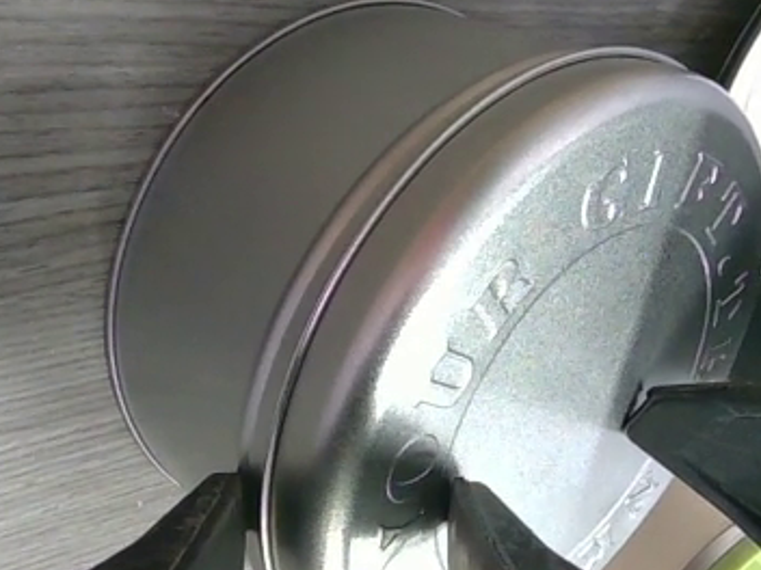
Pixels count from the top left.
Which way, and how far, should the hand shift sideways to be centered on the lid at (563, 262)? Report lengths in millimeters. 37 millimeters to the right
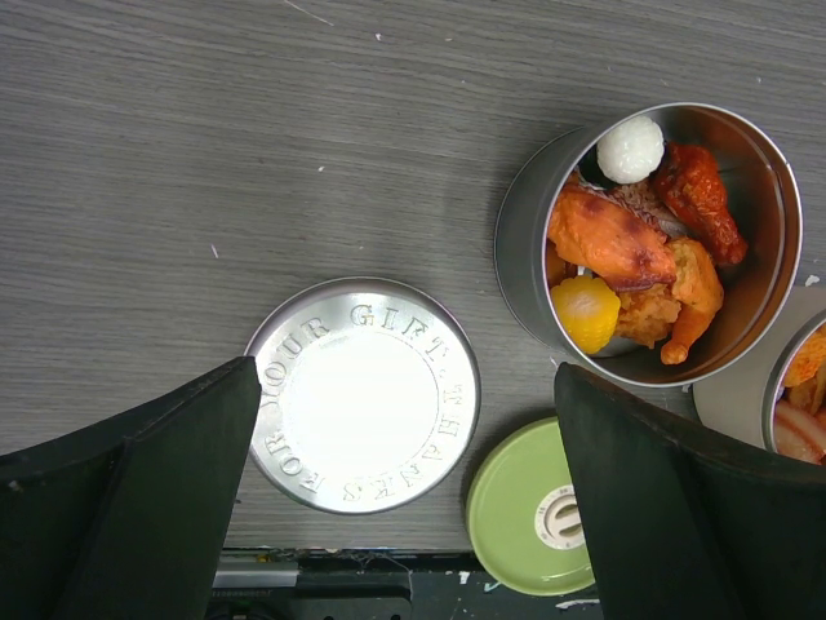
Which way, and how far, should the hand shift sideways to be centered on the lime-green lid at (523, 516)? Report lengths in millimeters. 68 millimeters to the right
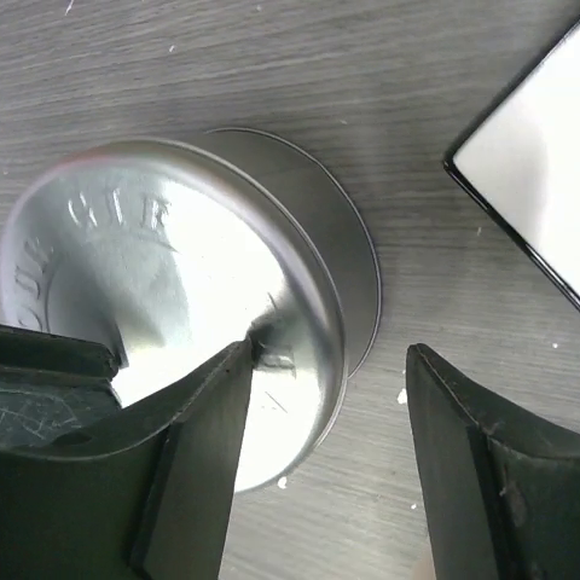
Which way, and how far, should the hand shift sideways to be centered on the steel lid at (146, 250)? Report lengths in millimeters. 57 millimeters to the left
